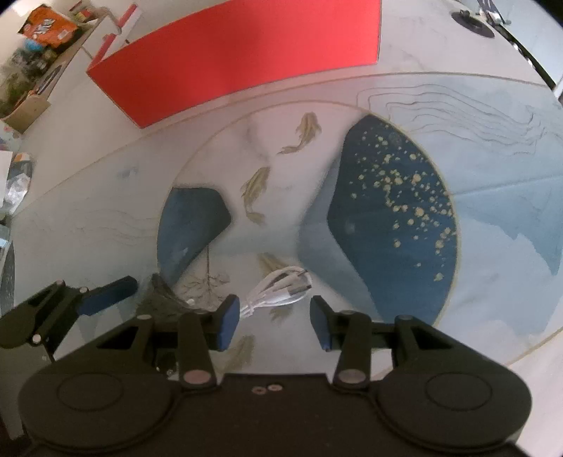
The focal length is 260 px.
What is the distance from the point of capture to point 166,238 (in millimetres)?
214

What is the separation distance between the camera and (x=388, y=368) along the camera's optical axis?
143 mm

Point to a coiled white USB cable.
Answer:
(278, 288)

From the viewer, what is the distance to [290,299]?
173 mm

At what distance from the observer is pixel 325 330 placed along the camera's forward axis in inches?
4.00

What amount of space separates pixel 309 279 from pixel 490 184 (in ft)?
0.591

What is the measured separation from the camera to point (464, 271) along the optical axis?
6.17 inches

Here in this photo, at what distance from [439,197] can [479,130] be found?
101mm

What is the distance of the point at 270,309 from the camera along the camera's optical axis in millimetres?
180

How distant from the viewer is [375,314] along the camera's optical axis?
0.540 ft

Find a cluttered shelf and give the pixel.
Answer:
(35, 53)

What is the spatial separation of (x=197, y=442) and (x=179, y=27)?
0.249 meters

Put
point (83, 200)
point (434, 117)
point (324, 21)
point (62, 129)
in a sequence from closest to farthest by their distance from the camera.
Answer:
1. point (324, 21)
2. point (434, 117)
3. point (83, 200)
4. point (62, 129)

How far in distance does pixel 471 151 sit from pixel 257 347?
0.245m

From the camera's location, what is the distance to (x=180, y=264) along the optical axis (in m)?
0.204

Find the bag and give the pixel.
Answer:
(158,299)

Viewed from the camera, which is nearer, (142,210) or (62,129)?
(142,210)

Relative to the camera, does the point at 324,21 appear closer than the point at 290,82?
Yes

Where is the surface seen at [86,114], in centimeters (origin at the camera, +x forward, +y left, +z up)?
(32.3, 32.5, 21.6)

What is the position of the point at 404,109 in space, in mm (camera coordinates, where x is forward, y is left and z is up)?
(201, -120, 122)
